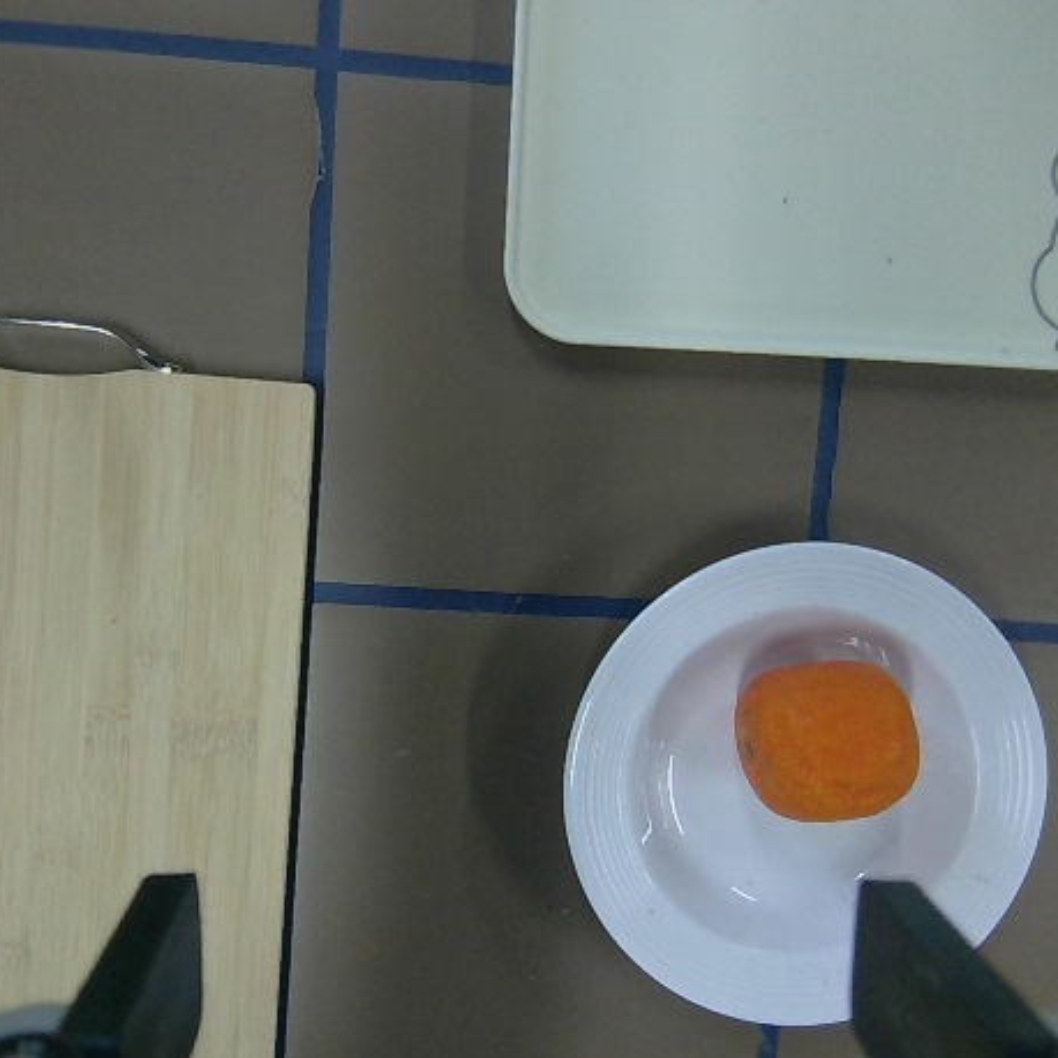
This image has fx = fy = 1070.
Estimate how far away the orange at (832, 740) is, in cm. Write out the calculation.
True size: about 7.3 cm
Edges: (740, 752), (916, 730)
Apparent size = sqrt((916 - 740)^2 + (752 - 730)^2) = 177 px
Distance from the camera = focal length * true size / apparent size = 1070 * 7.3 / 177 = 44.1 cm
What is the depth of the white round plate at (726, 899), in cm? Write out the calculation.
True size: about 22.4 cm
Edges: (590, 900), (1014, 656)
Apparent size = sqrt((1014 - 590)^2 + (900 - 656)^2) = 489 px
Distance from the camera = focal length * true size / apparent size = 1070 * 22.4 / 489 = 49.0 cm
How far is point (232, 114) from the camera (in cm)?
48.2
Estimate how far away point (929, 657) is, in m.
0.492
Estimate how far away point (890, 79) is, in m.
0.491
